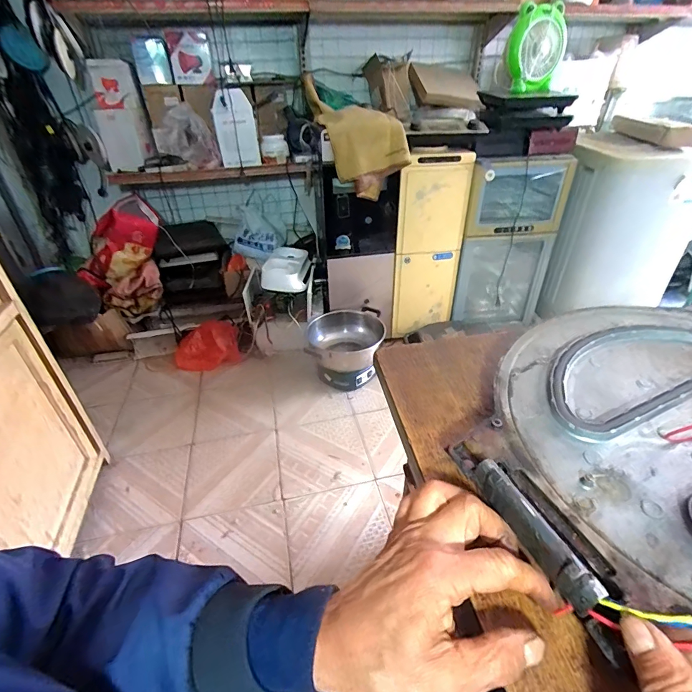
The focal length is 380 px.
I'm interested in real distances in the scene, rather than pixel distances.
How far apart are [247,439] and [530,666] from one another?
1321 mm

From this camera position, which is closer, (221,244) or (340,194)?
(340,194)

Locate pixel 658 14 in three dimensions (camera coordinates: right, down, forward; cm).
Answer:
(151.0, -160.6, 185.0)

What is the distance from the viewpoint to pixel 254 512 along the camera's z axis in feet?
3.82

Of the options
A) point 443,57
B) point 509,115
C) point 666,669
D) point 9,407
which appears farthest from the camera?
point 443,57

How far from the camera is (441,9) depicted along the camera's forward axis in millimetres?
1688

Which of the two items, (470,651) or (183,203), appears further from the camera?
(183,203)

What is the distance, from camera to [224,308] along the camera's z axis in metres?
2.03

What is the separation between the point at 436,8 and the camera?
170.5 centimetres

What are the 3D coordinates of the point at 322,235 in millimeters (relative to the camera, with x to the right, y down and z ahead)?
(-121, -571, 1986)

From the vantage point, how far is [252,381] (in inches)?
67.59

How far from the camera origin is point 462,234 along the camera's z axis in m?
1.66

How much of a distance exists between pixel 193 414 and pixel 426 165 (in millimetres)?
1354

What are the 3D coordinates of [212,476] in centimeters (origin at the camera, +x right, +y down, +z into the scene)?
(-45.9, 45.0, 131.7)

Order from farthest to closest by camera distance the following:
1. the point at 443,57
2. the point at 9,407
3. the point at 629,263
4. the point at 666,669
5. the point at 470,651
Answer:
1. the point at 443,57
2. the point at 629,263
3. the point at 9,407
4. the point at 470,651
5. the point at 666,669

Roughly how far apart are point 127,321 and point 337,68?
1.64 metres

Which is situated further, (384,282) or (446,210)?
(384,282)

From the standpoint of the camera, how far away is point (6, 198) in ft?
6.12

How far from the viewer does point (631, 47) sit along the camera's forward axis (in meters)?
2.03

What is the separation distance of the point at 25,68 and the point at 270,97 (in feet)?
3.64

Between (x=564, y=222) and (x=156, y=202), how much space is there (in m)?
2.10

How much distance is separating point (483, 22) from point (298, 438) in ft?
7.11

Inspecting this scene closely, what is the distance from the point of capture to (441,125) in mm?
1436
